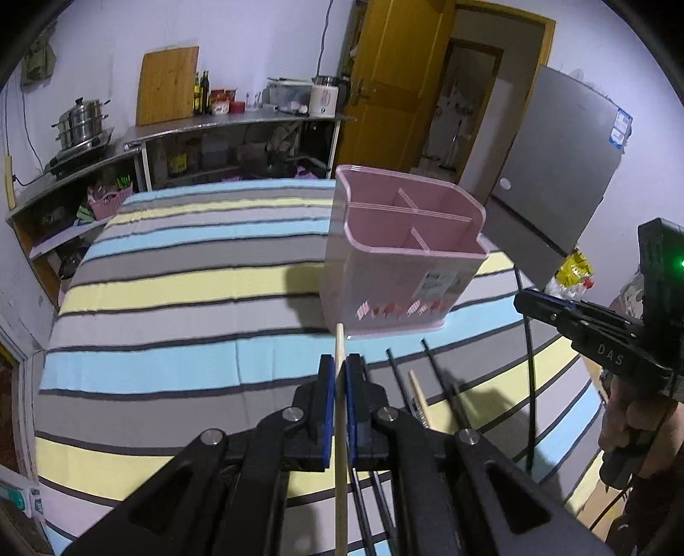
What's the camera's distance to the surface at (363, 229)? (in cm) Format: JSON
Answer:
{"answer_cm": 22.7}
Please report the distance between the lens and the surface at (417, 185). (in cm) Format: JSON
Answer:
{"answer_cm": 25.7}
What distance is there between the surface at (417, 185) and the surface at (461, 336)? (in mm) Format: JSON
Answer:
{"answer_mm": 182}
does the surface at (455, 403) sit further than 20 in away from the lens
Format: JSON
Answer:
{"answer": false}
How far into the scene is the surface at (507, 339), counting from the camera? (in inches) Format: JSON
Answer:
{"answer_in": 11.7}
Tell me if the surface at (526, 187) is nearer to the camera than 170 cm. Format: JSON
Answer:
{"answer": true}
